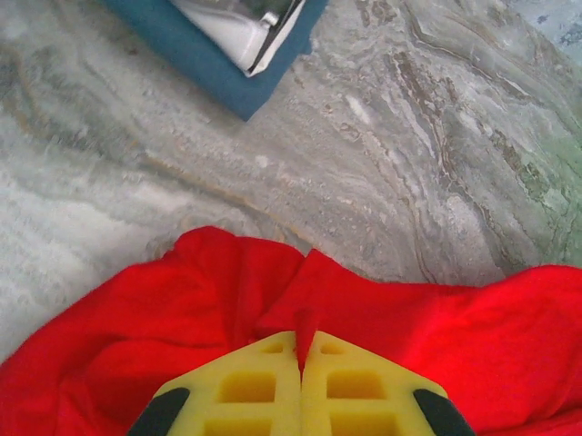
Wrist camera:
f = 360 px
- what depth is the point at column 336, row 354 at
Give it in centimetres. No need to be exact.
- Somewhere near 8 centimeters.
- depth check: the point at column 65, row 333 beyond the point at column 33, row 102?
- no
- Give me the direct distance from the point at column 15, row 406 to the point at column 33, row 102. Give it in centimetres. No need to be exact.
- It comes to 17 centimeters.
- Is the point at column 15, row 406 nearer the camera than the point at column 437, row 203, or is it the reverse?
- Looks like the point at column 15, row 406.
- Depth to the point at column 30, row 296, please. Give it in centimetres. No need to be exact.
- It's 21 centimeters away.
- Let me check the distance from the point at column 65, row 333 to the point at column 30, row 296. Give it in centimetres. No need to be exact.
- 4 centimeters or so.
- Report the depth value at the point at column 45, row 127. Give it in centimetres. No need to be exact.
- Somewhere near 22 centimeters.
